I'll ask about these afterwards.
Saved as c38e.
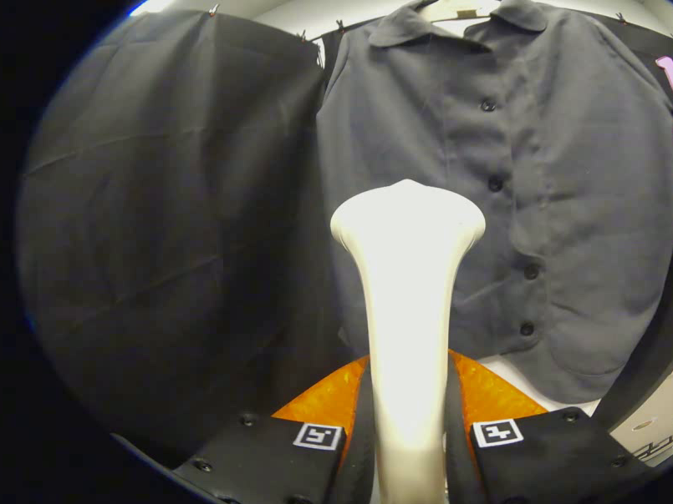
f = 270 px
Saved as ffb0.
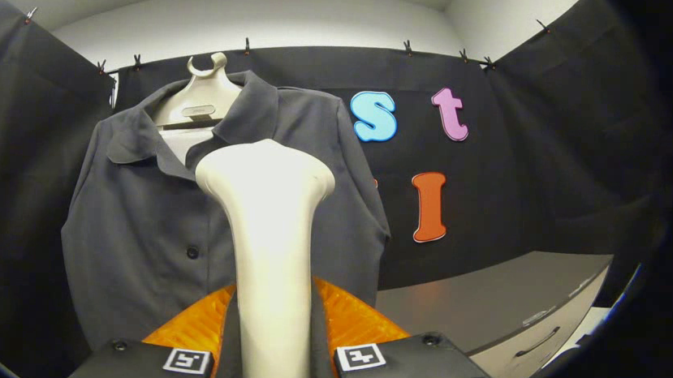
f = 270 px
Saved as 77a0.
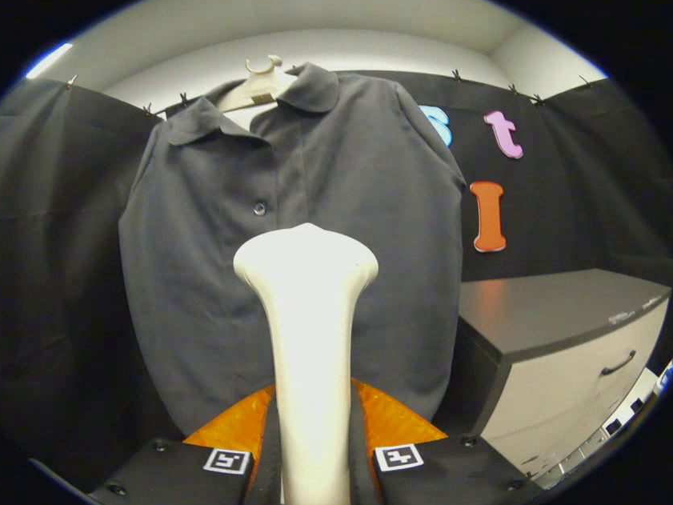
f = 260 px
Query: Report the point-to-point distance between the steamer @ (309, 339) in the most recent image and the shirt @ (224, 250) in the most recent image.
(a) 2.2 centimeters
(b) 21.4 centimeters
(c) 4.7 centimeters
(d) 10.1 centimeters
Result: b
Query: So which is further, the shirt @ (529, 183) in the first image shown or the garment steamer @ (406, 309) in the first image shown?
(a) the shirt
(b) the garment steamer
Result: a
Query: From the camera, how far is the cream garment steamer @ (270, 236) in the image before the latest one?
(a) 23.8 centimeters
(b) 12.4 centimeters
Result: b
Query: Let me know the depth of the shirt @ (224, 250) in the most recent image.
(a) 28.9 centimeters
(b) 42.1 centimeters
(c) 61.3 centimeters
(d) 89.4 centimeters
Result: a
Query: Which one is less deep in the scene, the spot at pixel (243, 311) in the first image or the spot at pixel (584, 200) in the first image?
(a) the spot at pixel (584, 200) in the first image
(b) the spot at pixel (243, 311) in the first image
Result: a
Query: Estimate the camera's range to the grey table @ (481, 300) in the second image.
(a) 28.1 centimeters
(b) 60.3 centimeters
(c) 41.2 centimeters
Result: c
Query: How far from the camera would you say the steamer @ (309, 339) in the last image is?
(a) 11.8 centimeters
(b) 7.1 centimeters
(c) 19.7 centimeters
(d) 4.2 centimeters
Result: a
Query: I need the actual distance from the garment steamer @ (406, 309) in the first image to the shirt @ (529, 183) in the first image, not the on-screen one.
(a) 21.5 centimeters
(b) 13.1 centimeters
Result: a
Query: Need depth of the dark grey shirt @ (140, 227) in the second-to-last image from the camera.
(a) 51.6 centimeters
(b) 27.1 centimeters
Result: b
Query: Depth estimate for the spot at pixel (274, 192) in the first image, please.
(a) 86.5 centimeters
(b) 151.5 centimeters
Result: a
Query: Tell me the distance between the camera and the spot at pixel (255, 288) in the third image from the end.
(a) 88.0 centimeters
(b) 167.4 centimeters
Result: a
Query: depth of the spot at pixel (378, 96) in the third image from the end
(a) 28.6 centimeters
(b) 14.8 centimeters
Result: a
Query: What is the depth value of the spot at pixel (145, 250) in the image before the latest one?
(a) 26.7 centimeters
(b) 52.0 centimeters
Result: a
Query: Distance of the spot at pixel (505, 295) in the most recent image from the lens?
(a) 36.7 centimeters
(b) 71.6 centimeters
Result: a
